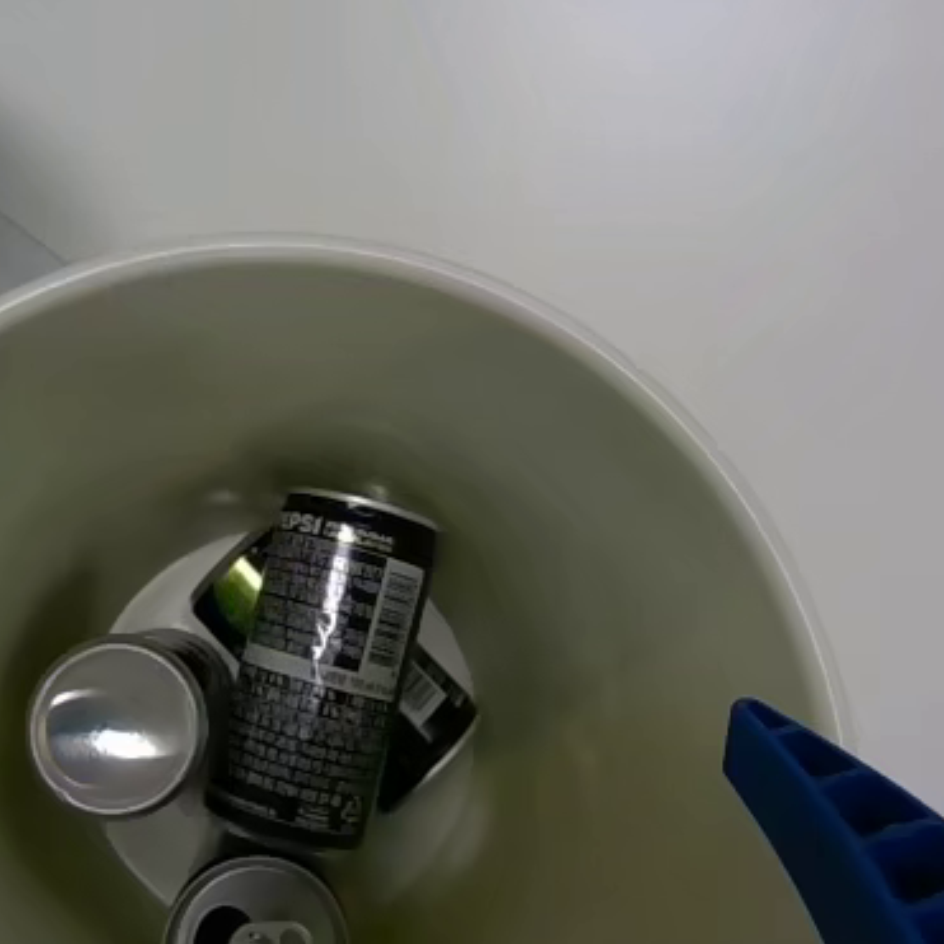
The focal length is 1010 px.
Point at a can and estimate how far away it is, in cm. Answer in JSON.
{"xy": [314, 701], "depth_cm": 29.5}
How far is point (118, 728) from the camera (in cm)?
28.8
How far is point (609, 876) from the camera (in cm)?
25.4
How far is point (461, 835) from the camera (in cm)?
36.6
